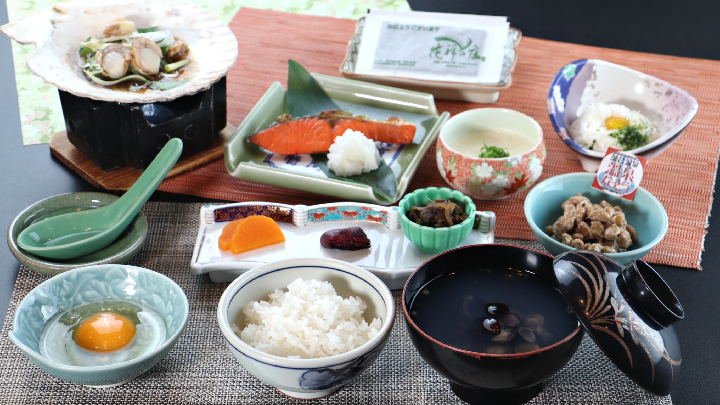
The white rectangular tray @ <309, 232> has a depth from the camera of 64 centimeters.
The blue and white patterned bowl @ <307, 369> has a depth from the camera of 49 centimeters.
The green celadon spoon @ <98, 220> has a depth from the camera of 64 centimeters.
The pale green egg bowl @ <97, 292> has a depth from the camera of 57 centimeters.
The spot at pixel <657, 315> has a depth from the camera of 49 centimeters.
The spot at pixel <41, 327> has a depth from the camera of 55 centimeters.
